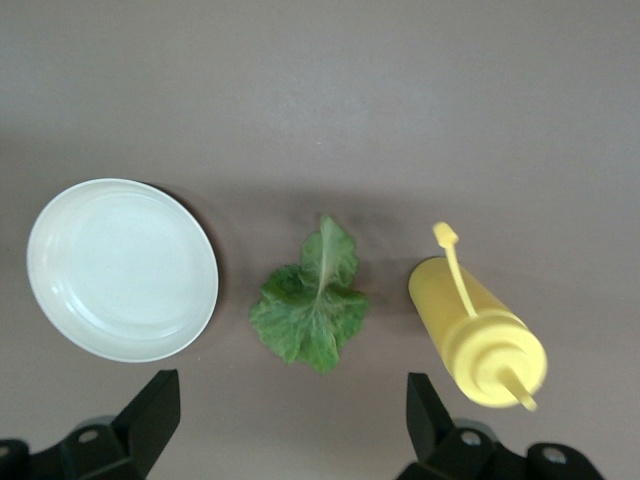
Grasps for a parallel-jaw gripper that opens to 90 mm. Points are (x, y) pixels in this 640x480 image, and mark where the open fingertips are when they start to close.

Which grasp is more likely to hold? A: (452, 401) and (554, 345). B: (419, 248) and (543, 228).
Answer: A

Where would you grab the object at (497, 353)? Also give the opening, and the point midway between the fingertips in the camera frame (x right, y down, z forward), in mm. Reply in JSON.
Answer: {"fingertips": [[485, 410], [519, 308]], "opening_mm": 80, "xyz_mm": [124, 83, 265]}

